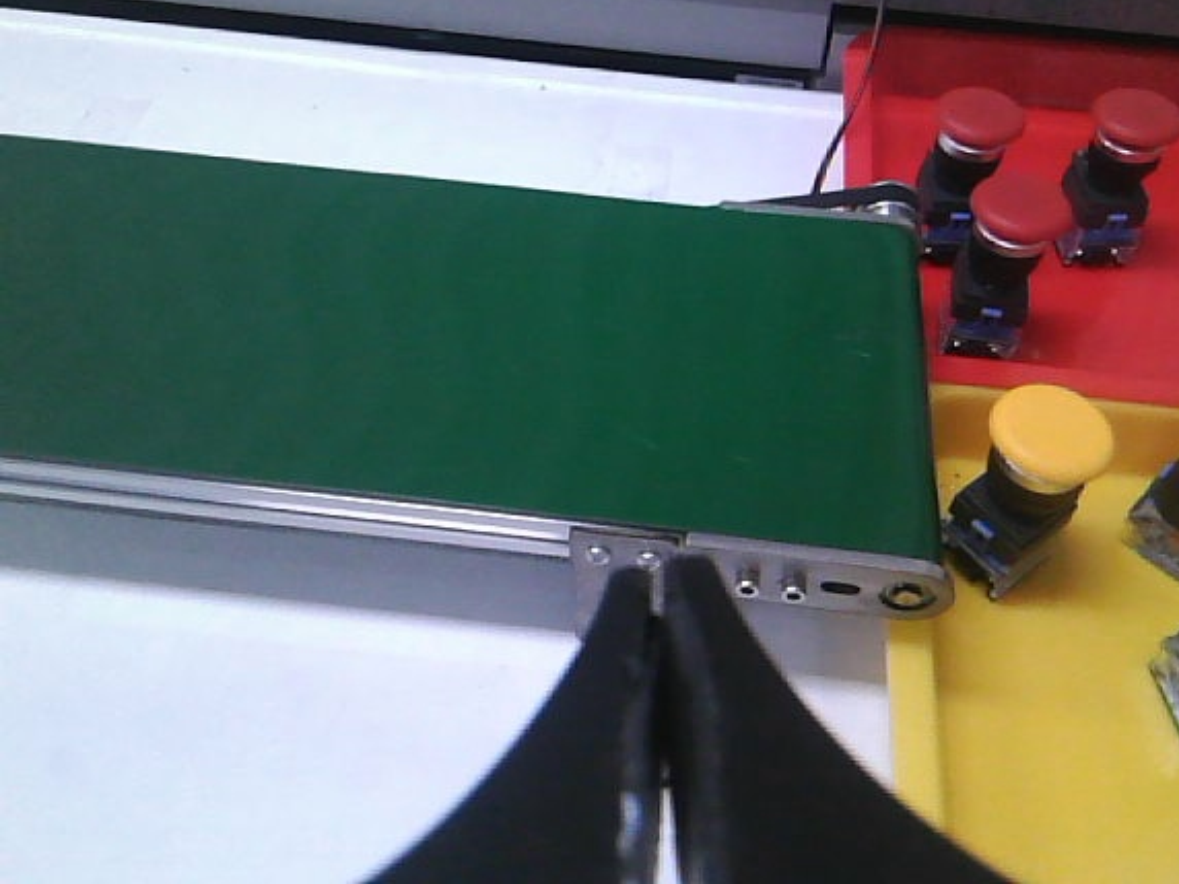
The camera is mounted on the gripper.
Query: Panning which way, left or right, would carry the yellow button at (1046, 429) out of view before it ever reaches the centre?
Result: Left.
Query: Reading the photo left to right like a line of English text, do you come to the yellow button at (1046, 429) after or before the photo's centre?
Result: After.
Query: Which way should the camera pan to push the yellow tray at (1037, 744) out of the frame as quickly as possible: left or right?
Result: Left.
